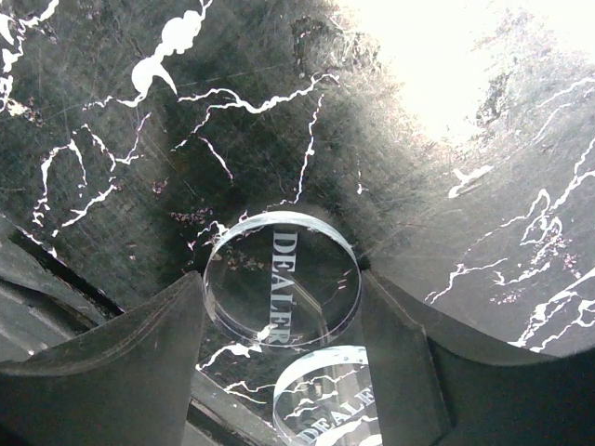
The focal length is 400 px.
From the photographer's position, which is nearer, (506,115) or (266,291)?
(506,115)

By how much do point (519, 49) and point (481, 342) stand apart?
0.292ft

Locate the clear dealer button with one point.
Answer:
[284, 269]

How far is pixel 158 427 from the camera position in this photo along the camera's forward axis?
0.285 feet

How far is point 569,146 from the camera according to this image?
13.2cm

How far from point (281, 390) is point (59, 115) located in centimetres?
13.4

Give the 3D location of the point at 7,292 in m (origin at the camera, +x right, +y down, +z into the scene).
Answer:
(-0.117, 0.028, 0.158)

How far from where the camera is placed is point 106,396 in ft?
0.205

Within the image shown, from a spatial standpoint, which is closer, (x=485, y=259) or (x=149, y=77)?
(x=149, y=77)

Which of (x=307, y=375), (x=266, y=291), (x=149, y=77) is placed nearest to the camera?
(x=149, y=77)

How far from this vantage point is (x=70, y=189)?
0.134 meters

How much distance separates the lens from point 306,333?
0.516 ft

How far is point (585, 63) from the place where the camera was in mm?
121

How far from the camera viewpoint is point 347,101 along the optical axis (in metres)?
0.125

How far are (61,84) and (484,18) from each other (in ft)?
0.413

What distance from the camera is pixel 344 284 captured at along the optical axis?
149 millimetres

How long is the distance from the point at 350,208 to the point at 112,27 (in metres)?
0.091

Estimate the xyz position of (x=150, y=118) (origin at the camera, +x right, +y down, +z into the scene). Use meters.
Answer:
(-0.046, -0.033, 0.125)
